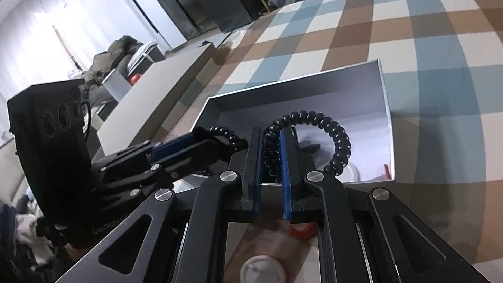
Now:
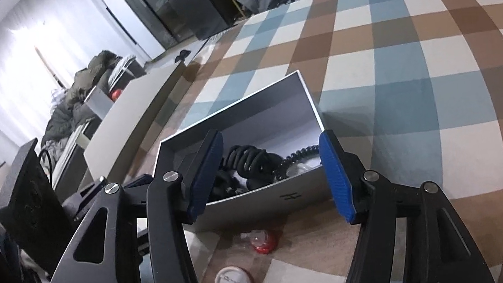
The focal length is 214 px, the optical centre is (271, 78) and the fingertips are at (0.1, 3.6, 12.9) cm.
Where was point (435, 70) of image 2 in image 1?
[472, 60]
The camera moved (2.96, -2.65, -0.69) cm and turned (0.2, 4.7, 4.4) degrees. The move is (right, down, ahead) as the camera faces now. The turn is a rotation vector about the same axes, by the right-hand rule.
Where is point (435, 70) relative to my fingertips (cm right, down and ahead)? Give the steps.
Match in image 1: (472, 60)
Lens distortion: too large to triangulate
Depth by eye ≈ 18.1 cm
Right of the camera ≈ 17.6 cm
Down from the camera ≈ -0.9 cm
Offset = (right, down, depth) - fingertips = (17.6, -0.9, 18.1) - (0.1, 3.6, 12.9) = (17.5, -4.5, 5.2) cm
Is that point where the fingertips would close? no
